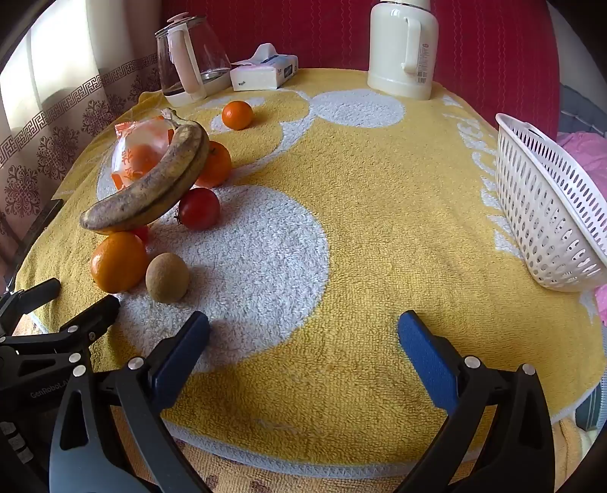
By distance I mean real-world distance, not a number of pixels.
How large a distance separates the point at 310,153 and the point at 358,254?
11.6cm

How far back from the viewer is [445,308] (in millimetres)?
110

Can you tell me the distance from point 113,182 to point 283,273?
0.260 meters

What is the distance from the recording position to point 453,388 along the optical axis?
2.07 inches

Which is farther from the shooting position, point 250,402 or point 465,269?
point 465,269

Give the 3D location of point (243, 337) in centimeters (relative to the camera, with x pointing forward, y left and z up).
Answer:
(10.9, 2.9, -4.5)

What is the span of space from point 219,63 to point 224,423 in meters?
0.544

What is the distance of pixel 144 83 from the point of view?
59.3 cm

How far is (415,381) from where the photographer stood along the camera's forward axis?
0.289 feet

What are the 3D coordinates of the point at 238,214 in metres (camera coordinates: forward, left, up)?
(0.162, 0.044, 0.025)

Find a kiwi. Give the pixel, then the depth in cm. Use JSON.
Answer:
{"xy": [167, 277], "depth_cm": 11.1}

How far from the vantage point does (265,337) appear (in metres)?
0.109

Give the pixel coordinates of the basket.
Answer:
(546, 212)

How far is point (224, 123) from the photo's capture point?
23.9cm

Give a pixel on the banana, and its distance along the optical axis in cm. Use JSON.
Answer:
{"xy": [151, 185], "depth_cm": 12.0}

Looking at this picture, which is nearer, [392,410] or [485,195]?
[392,410]

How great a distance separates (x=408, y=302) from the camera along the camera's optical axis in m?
0.115

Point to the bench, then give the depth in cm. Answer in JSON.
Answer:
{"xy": [360, 234], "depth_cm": 14.4}

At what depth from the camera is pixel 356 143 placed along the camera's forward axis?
0.210 meters

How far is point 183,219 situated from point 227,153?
7.1 centimetres

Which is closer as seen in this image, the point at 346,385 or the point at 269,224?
the point at 346,385

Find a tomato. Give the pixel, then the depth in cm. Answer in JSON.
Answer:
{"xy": [198, 208], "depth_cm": 14.3}
